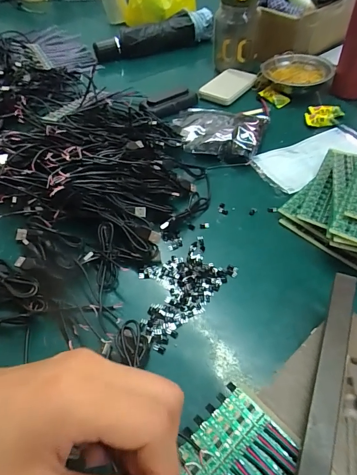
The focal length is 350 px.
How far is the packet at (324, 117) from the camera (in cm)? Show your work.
Endpoints: (304, 117), (344, 114)
Physical size: about 6.8 cm
Size in the image = sqrt((344 - 304)^2 + (117 - 114)^2) = 40 px
Distance from the camera = focal length * physical size / size in the image = 350 * 6.8 / 40 = 59.5 cm
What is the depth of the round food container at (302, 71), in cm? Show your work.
Endpoints: (260, 70), (334, 75)
Physical size: about 13.7 cm
Size in the image = sqrt((334 - 260)^2 + (75 - 70)^2) = 74 px
Distance from the camera = focal length * physical size / size in the image = 350 * 13.7 / 74 = 64.8 cm
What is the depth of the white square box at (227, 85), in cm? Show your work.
Endpoints: (198, 96), (256, 75)
Physical size: about 11.7 cm
Size in the image = sqrt((256 - 198)^2 + (96 - 75)^2) = 62 px
Distance from the camera = focal length * physical size / size in the image = 350 * 11.7 / 62 = 66.0 cm
